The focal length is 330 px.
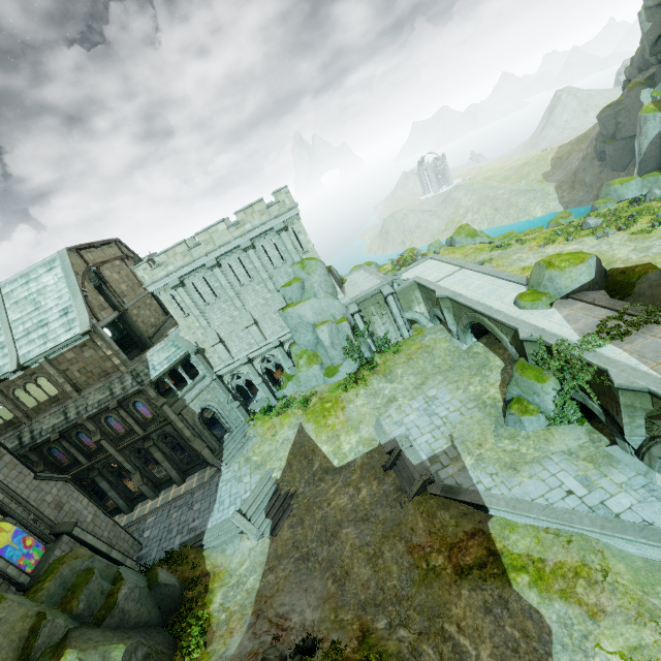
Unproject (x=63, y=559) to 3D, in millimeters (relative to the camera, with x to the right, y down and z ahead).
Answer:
(-13846, 11865, 17141)

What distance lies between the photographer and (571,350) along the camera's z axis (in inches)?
591

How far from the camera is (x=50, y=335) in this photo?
24625 millimetres

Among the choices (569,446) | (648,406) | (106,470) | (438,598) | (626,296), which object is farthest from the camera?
(106,470)

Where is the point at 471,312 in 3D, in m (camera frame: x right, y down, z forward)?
(9.84, -1.26, 23.08)

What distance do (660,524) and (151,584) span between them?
24.4 m

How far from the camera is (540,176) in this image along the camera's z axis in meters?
68.2

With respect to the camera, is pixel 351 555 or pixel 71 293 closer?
pixel 351 555

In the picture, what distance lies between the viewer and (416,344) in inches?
1200

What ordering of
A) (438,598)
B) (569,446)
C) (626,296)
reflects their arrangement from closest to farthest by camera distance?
(438,598) < (569,446) < (626,296)

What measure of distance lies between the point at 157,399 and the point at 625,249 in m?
40.9

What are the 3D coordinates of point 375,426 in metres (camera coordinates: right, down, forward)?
(3.28, 6.97, 24.11)

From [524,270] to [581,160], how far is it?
142ft

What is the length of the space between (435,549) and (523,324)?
12518mm

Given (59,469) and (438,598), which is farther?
(59,469)

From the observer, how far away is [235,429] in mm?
31203

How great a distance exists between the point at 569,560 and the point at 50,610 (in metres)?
22.9

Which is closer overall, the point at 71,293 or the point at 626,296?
the point at 626,296

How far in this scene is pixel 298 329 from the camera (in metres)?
29.0

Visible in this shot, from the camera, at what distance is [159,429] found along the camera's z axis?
26.9m

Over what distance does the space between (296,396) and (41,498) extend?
18.5 m

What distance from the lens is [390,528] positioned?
1820cm

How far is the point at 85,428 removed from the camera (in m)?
26.0
